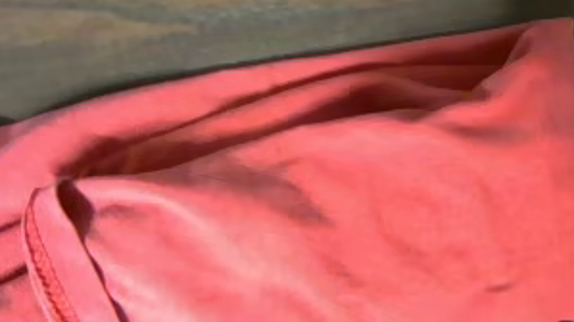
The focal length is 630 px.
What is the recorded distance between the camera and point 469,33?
0.232m

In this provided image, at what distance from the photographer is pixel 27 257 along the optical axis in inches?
9.84

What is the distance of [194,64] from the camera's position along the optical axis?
260 mm

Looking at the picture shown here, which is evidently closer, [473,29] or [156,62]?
[473,29]

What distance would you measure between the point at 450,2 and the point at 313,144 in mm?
77

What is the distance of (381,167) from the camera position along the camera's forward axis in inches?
8.98

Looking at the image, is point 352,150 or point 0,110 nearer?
point 352,150

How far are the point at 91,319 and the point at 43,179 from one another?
5.7 centimetres

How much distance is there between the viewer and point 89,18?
0.876 feet

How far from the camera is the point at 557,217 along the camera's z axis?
0.725ft

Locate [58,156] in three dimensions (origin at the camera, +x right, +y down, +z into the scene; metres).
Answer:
(-0.087, -0.002, 0.265)

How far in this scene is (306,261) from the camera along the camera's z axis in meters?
0.239

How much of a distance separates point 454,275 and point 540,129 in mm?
64

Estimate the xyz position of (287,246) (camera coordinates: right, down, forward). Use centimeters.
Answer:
(0.1, 3.2, 23.9)

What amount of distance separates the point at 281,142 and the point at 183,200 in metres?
0.041

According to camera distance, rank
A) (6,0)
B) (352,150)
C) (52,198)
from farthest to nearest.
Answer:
(6,0), (52,198), (352,150)

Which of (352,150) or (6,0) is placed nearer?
(352,150)

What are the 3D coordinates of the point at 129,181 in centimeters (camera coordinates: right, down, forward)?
(-5.6, 0.7, 24.3)

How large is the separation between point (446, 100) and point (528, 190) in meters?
0.046

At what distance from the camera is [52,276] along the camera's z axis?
0.251 m

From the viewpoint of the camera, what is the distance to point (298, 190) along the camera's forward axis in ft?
0.775

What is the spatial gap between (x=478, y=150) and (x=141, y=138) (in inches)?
5.31

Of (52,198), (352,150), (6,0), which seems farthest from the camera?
(6,0)
